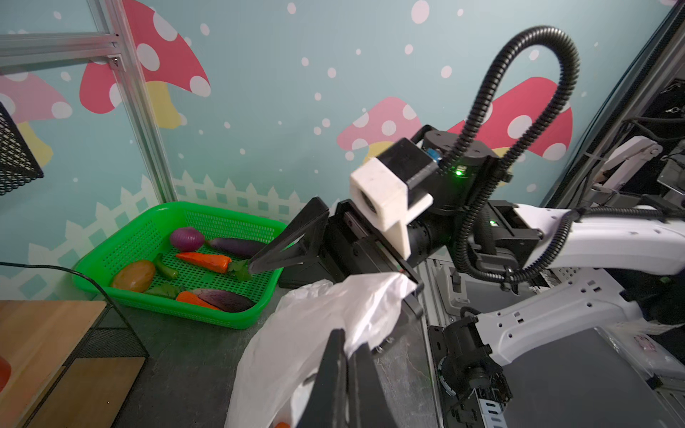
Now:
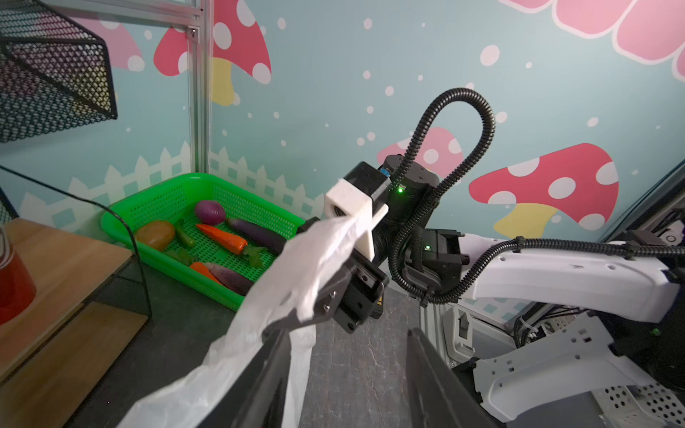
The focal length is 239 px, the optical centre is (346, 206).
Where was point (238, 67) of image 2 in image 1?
[175, 86]
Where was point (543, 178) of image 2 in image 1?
[501, 121]
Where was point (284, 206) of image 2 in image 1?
[261, 213]
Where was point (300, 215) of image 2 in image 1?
[279, 218]
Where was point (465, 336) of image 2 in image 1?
[459, 290]
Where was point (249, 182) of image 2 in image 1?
[220, 199]
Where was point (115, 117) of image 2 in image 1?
[41, 175]
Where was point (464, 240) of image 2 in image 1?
moved
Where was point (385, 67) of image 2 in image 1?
[320, 49]
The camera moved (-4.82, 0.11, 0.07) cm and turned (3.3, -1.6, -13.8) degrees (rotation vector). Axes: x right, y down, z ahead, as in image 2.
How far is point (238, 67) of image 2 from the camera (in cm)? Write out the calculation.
Match in image 1: (175, 86)
Lens distortion: small, but non-square pixels can throw off triangulation
Estimated depth ≈ 55.8 cm
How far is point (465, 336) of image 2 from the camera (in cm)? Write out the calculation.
Match in image 1: (459, 290)
Lens distortion: small, but non-square pixels can throw off triangulation
Estimated depth ≈ 59.4 cm
